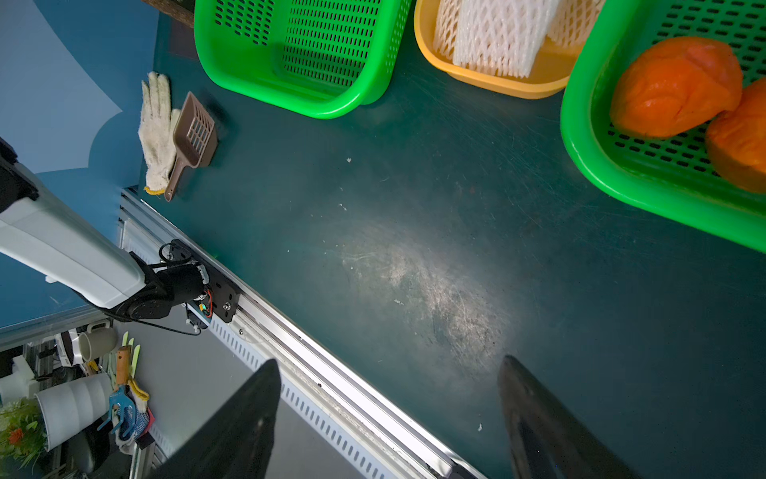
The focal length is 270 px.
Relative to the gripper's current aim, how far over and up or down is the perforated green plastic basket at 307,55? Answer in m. 0.112m to the left and 0.119m up
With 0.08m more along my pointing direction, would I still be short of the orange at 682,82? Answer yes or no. yes
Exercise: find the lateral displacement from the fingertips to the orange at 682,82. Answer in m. 0.195m to the right
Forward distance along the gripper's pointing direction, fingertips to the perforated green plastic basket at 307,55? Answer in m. 0.379m
